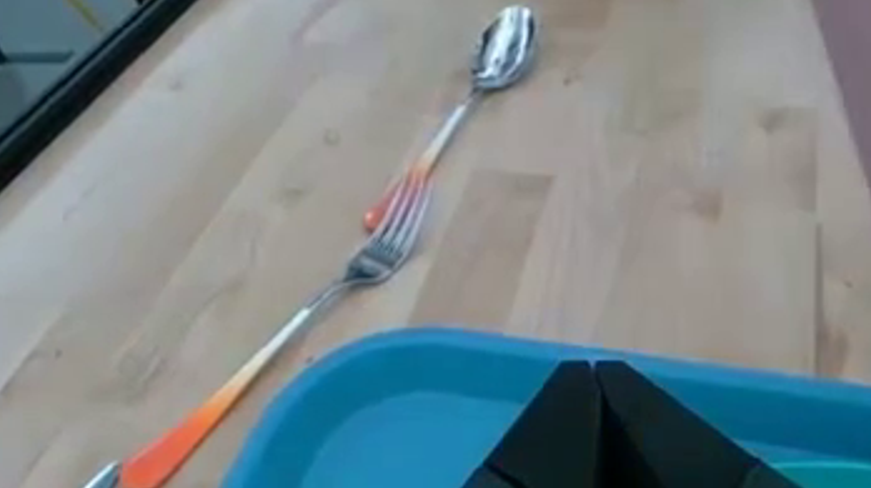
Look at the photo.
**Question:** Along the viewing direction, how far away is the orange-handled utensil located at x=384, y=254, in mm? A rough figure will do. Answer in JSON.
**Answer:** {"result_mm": 428}

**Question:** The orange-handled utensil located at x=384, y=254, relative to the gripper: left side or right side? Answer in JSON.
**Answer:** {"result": "left"}

